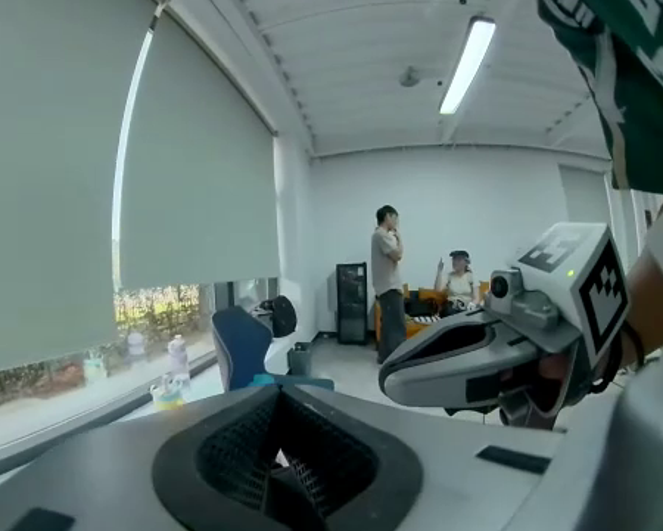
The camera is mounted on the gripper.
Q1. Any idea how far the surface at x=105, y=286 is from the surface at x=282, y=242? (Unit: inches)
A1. Approximately 74.2 inches.

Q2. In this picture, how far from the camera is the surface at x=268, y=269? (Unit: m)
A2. Approximately 2.033 metres.

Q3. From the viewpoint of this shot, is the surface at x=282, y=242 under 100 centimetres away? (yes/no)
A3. No.

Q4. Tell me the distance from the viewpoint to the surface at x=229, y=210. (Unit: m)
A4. Approximately 1.383 metres.

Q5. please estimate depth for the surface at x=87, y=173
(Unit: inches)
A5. Approximately 17.4 inches.

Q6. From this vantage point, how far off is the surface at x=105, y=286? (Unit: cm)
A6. Approximately 51.8 centimetres.

